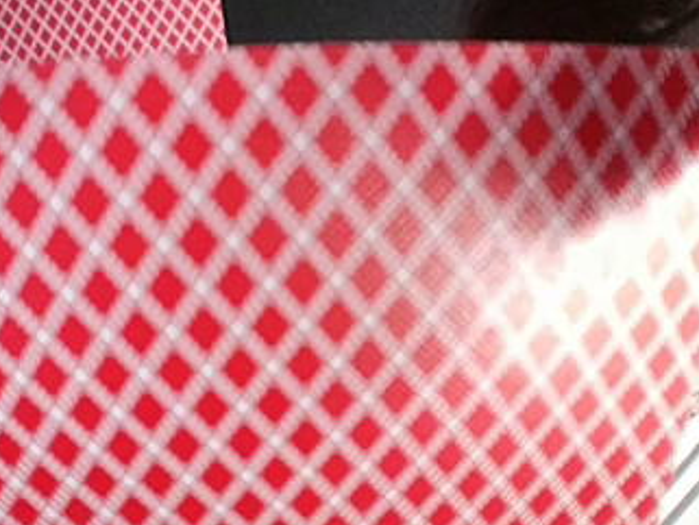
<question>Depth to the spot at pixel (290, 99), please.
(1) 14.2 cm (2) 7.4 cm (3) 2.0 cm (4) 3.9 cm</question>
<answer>(4) 3.9 cm</answer>
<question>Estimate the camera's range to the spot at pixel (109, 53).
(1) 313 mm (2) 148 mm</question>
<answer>(2) 148 mm</answer>
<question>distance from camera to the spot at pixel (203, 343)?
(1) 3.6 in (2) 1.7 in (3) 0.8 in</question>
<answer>(2) 1.7 in</answer>
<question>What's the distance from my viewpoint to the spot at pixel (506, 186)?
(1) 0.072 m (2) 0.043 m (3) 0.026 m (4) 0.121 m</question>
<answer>(2) 0.043 m</answer>
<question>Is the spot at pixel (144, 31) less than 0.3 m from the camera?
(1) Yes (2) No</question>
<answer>(1) Yes</answer>
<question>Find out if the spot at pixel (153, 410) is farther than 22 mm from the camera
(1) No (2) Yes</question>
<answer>(2) Yes</answer>
